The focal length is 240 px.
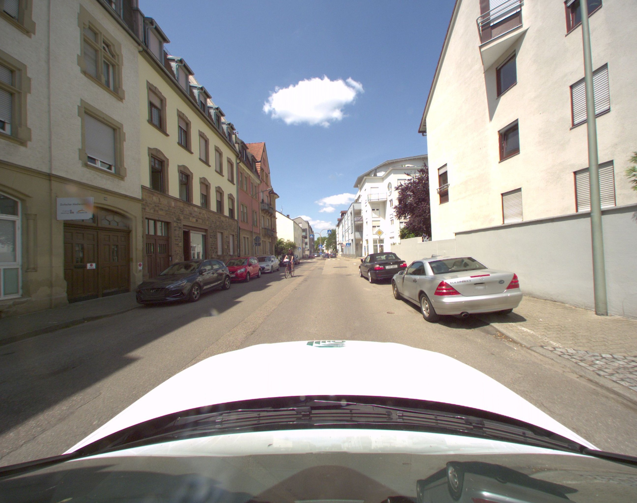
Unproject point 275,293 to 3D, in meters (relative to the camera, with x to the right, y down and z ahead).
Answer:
(-1.77, 1.60, 8.82)

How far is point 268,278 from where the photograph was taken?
15.5m

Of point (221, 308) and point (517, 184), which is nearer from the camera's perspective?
point (221, 308)

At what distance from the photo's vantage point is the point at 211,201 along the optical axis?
17970mm

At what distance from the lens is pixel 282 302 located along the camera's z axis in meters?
7.28

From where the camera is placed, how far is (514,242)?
669cm

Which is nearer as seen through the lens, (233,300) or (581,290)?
(581,290)

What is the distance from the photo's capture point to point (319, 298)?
306 inches

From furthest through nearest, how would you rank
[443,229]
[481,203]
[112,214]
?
[443,229]
[481,203]
[112,214]

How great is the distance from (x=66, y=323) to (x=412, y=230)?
19.4 meters

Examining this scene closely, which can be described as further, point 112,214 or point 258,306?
point 112,214

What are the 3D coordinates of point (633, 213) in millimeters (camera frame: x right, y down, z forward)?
(5331, -617, 4096)

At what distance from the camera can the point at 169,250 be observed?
43.4 feet

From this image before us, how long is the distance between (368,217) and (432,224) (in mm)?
24395

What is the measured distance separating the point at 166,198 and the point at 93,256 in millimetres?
4913

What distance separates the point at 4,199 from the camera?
25.0 ft

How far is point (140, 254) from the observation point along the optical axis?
10942 millimetres

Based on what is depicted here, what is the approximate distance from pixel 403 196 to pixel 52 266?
64.6ft

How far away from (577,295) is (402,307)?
11.7 feet

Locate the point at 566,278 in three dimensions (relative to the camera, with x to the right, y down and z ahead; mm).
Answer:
(5400, 621, 5286)

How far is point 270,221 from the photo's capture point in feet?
119

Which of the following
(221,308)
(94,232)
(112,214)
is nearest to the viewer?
(221,308)

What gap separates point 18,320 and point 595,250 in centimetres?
1312
